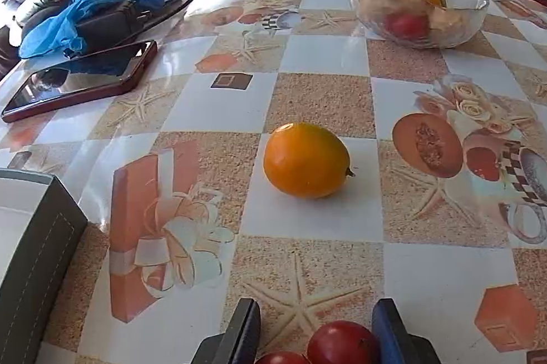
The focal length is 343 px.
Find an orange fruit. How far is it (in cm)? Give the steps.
Location: (307, 160)
Edge pixels: (264, 151), (350, 171)
Span in the image = √((350 - 264)² + (171 - 151)²) = 88 px
Real span ≈ 3.8 cm
Depth = focal length · real span / span in the image = 343 · 3.8 / 88 = 14.8 cm
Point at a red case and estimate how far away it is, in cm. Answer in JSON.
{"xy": [82, 81], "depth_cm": 22.0}
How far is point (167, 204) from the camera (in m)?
0.155
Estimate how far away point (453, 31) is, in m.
0.214
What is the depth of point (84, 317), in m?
0.122
